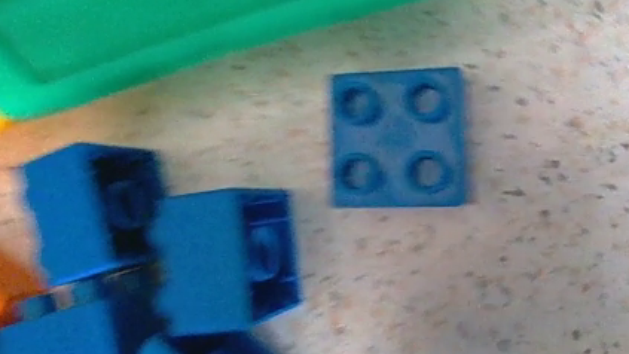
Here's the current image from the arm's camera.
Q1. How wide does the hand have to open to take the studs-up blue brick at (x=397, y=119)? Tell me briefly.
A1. Somewhere near 30 mm.

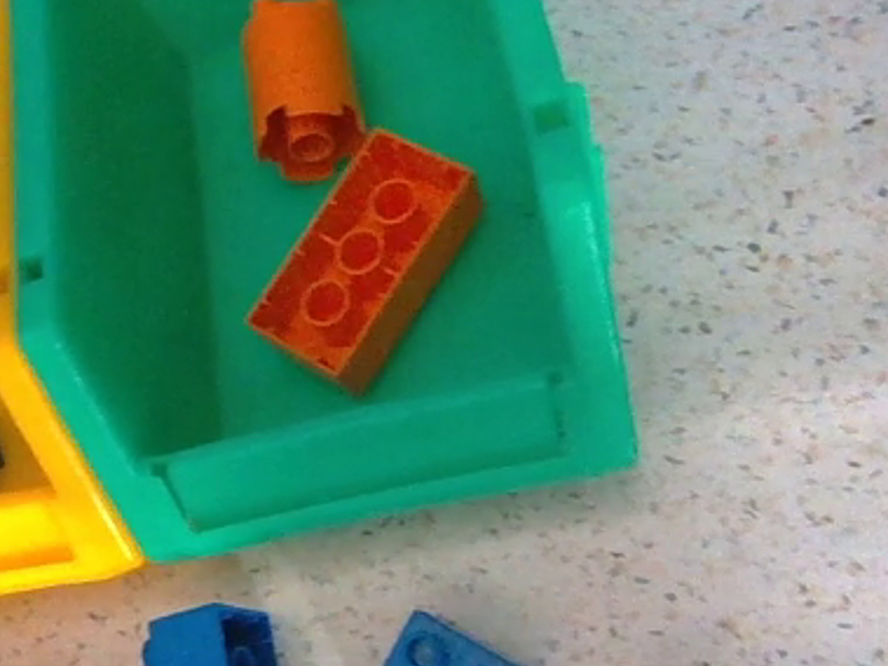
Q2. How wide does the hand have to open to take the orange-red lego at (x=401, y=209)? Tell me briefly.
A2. Somewhere near 36 mm.

